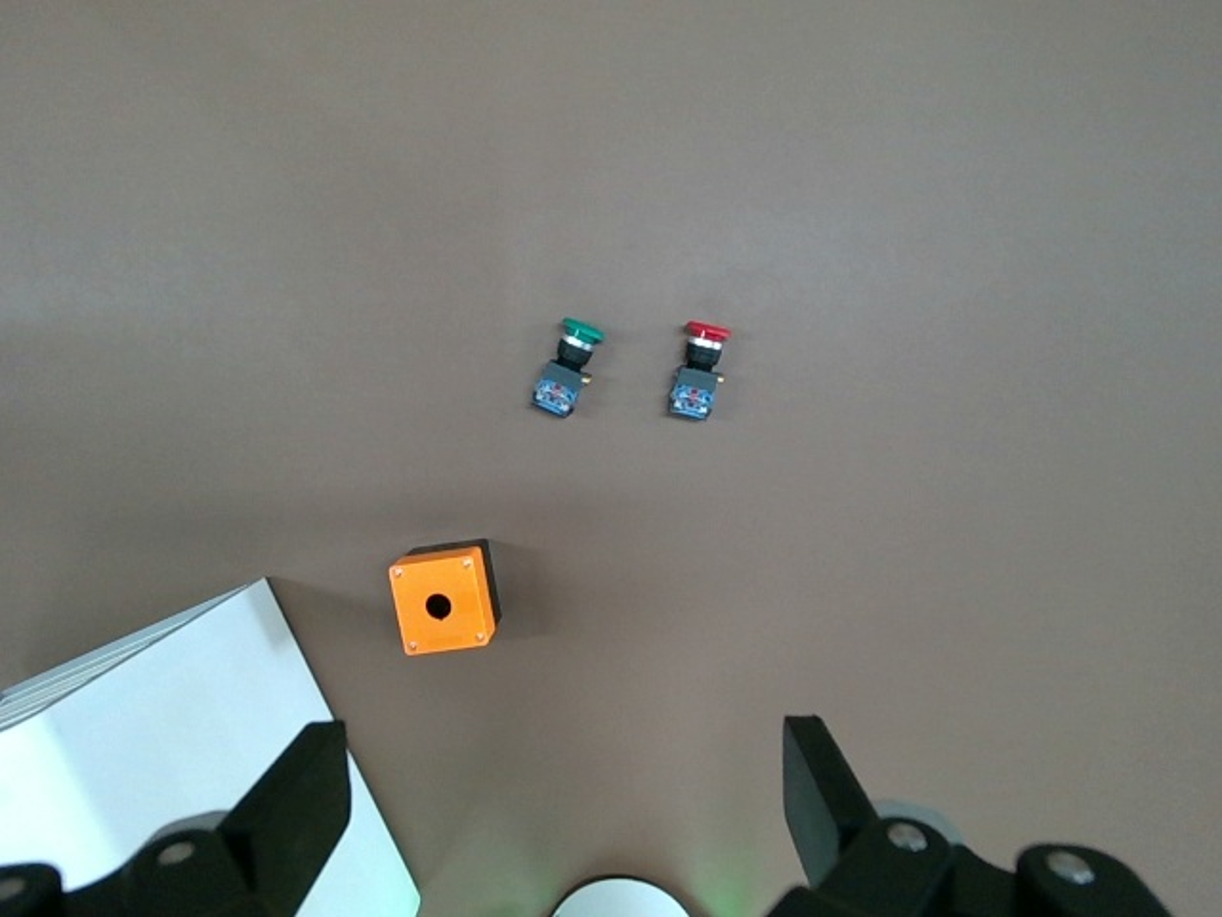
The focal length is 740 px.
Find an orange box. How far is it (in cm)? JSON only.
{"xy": [443, 587], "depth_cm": 61.3}
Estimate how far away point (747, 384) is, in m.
0.641
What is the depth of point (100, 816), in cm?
41.8
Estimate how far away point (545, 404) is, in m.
0.625
